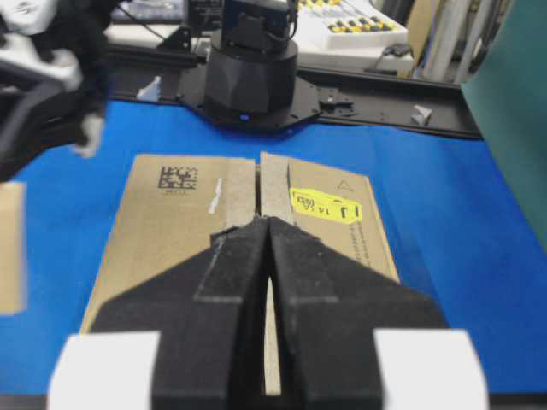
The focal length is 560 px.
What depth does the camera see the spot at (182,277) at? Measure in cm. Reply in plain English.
Its depth is about 11.1 cm.
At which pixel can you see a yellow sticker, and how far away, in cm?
(324,206), 45.0 cm
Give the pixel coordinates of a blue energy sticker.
I'd need a view that shows the blue energy sticker, and this one doesn't.
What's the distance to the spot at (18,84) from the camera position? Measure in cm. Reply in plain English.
It's about 33.3 cm away.
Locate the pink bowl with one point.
I'd need a view that shows the pink bowl, and this one doesn't.
